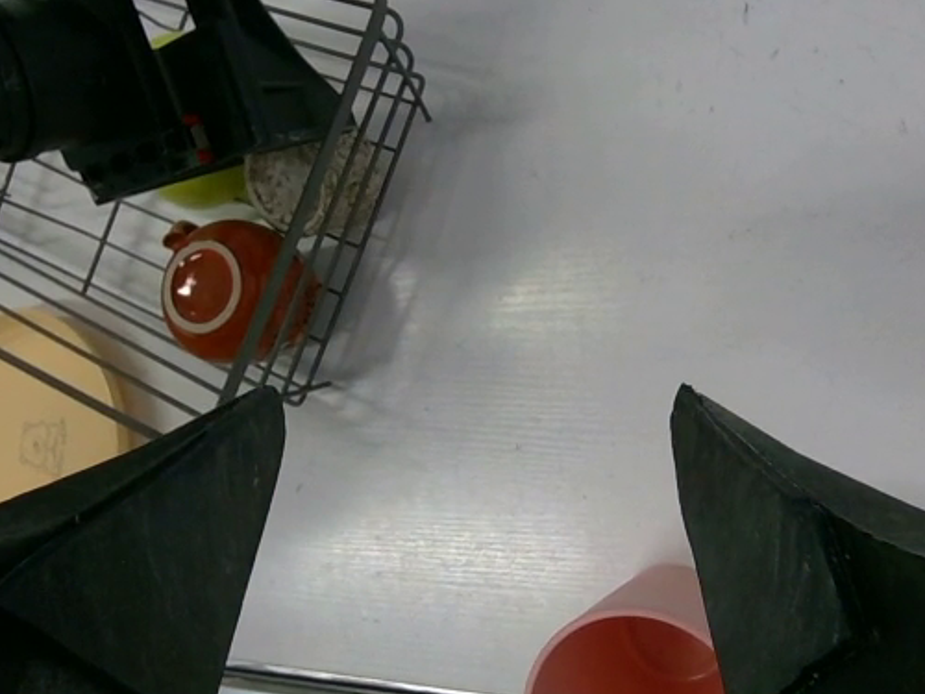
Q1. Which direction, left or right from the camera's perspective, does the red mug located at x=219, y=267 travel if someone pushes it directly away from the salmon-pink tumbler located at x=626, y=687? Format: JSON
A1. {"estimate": "left"}

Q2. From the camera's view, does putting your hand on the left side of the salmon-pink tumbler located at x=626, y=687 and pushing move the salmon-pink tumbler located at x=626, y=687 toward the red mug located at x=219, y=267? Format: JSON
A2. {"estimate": "no"}

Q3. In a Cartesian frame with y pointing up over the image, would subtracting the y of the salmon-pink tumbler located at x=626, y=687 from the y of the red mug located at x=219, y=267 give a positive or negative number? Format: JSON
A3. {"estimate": "positive"}

